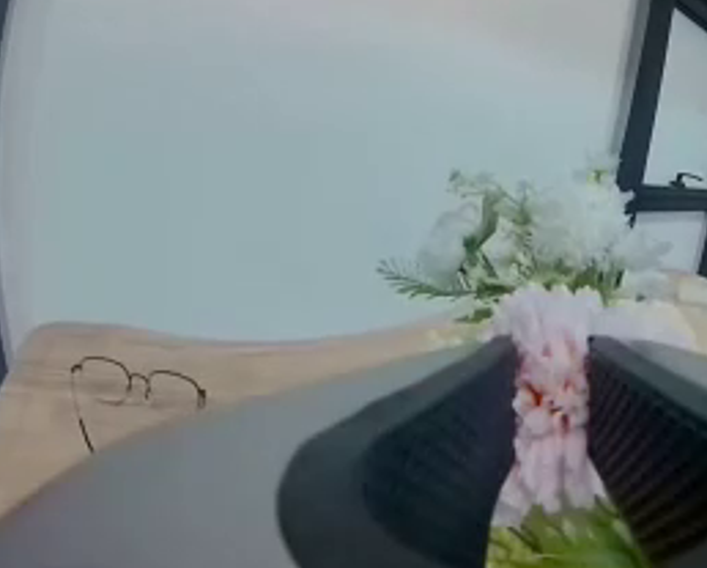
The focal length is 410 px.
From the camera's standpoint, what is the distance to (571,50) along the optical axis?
36.90 inches

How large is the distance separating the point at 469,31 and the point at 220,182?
652 millimetres

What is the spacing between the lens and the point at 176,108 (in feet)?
2.543

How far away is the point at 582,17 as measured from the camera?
0.899 m

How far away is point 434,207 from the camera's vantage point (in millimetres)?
1018

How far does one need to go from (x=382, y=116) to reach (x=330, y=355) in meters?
0.538

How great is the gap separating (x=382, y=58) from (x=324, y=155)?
0.794ft

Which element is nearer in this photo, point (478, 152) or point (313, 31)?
point (313, 31)

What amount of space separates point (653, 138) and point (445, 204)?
901 mm

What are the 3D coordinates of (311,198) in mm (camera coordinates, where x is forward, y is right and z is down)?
(923, -94, -175)

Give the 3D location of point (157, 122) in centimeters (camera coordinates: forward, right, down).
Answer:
(77.8, -38.2, -26.8)

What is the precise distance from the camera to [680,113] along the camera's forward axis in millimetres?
1165

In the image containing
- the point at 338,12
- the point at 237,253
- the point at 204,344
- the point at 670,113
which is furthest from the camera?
the point at 670,113

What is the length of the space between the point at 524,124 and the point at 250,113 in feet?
2.272

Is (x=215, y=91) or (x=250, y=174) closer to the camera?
(x=215, y=91)

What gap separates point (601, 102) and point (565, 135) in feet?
0.629

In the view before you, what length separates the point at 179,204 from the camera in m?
0.855

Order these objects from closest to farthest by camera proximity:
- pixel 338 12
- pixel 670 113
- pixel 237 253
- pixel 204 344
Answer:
1. pixel 204 344
2. pixel 338 12
3. pixel 237 253
4. pixel 670 113

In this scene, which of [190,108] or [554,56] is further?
[554,56]

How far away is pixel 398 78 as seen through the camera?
855mm

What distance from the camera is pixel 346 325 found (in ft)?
3.555

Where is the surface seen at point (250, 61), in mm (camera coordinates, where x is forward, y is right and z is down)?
(770, -225, -403)

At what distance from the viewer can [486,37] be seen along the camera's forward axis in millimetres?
860
